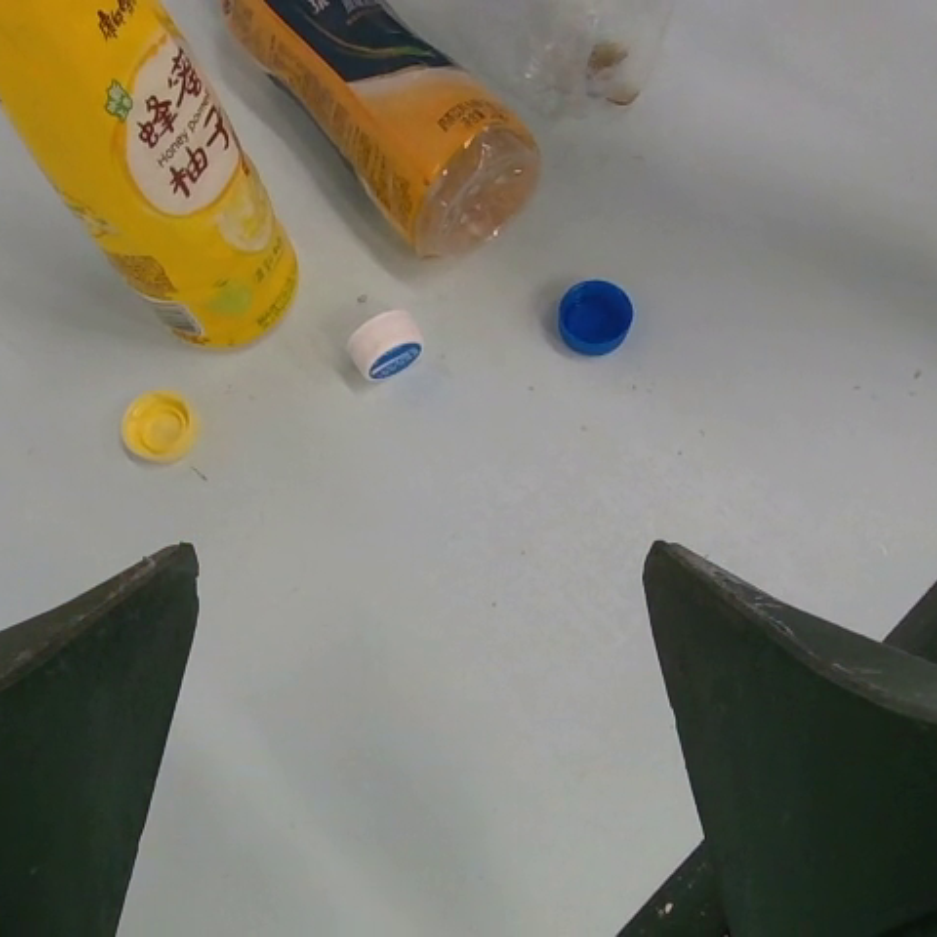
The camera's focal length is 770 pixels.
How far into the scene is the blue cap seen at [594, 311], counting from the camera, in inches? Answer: Approximately 12.7in.
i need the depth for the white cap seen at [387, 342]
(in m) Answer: Approximately 0.305m.
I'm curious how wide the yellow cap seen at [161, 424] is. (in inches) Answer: Approximately 1.2in.
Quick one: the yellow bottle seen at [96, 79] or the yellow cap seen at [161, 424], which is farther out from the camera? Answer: The yellow cap.
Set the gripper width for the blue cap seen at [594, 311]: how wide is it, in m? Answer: Approximately 0.031m.
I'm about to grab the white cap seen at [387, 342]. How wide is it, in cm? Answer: Approximately 2.9cm.
